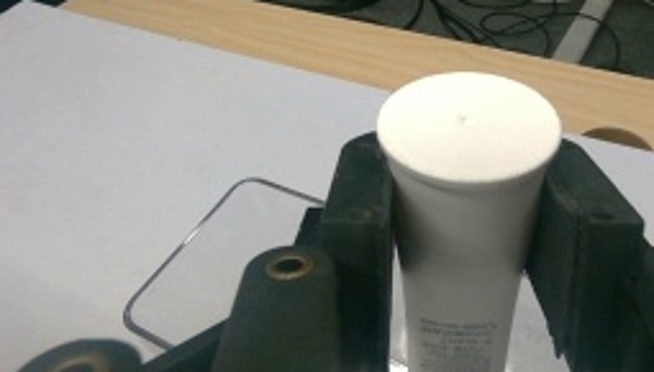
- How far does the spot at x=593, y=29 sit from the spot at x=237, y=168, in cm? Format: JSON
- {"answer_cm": 135.1}
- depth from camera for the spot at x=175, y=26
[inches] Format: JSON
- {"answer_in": 20.8}
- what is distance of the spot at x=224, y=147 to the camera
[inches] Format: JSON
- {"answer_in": 14.6}
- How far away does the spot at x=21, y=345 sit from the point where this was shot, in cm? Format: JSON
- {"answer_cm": 30.1}
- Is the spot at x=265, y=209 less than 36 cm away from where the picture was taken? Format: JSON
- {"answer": true}
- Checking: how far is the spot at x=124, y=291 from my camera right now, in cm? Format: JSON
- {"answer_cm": 31.0}
